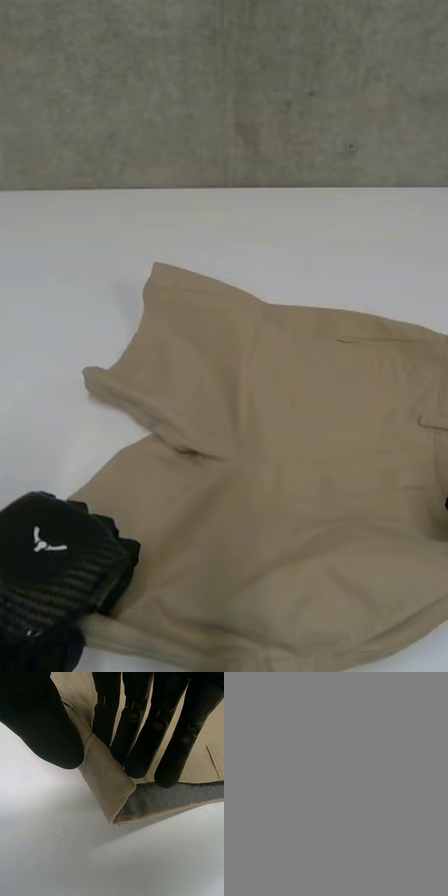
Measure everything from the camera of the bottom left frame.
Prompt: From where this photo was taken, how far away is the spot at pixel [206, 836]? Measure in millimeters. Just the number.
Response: 241

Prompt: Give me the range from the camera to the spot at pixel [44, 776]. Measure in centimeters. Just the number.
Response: 23.0

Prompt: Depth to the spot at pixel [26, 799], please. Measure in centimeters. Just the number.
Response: 21.9

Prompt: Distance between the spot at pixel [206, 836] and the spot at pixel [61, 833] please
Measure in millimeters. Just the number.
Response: 184

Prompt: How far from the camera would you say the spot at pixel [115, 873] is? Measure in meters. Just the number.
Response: 0.210

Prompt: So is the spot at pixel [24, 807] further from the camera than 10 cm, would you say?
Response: Yes.

